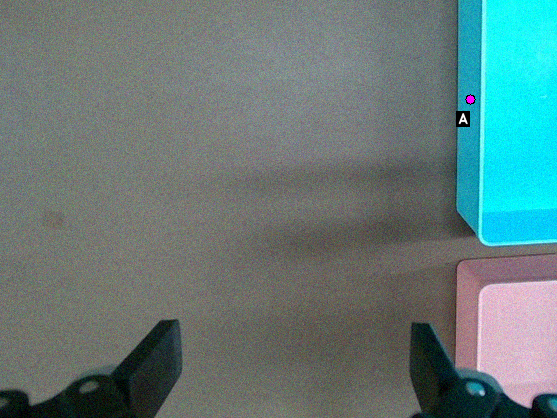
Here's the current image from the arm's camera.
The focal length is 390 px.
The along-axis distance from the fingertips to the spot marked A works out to 30.7 cm.
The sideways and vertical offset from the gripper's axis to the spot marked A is 18.3 cm right and 13.1 cm up.
